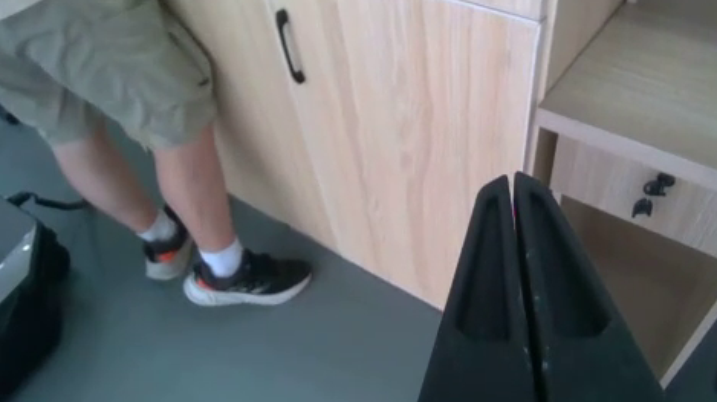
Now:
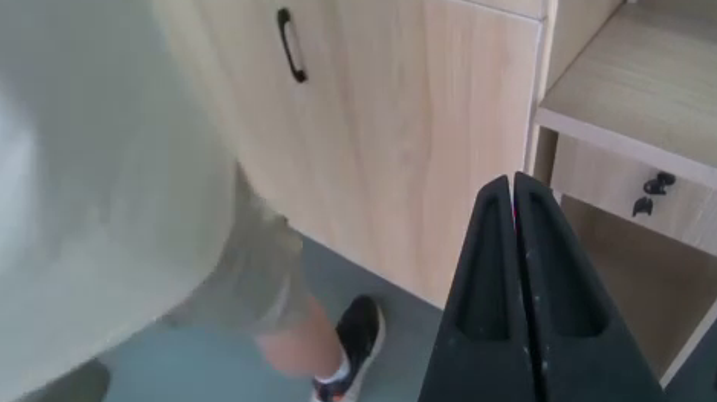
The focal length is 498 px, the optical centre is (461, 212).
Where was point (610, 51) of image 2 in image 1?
[610, 52]
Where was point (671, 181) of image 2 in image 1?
[671, 182]
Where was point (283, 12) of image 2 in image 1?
[282, 14]
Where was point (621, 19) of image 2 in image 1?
[621, 19]
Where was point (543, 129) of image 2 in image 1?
[542, 130]
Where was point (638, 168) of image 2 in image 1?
[637, 170]
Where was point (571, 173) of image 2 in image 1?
[570, 174]
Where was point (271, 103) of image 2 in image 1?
[270, 104]
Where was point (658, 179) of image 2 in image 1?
[657, 180]
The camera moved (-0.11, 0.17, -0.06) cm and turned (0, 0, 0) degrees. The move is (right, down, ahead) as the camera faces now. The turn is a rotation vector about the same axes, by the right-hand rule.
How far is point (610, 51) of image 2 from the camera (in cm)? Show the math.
Same point in image 1: (610, 52)
Lens distortion: small
Without the rotation = (610, 52) rotated by (0, 0, 0) degrees = (610, 52)
Shift in y = 52 - 51 = 1 px, too small to triangulate
Estimated depth ≈ 63.9 cm
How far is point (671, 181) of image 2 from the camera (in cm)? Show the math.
Same point in image 1: (671, 182)
Lens distortion: small
Without the rotation = (671, 182) rotated by (0, 0, 0) degrees = (671, 182)
Shift in y = 182 - 181 = 1 px, too small to triangulate
Estimated depth ≈ 54.4 cm
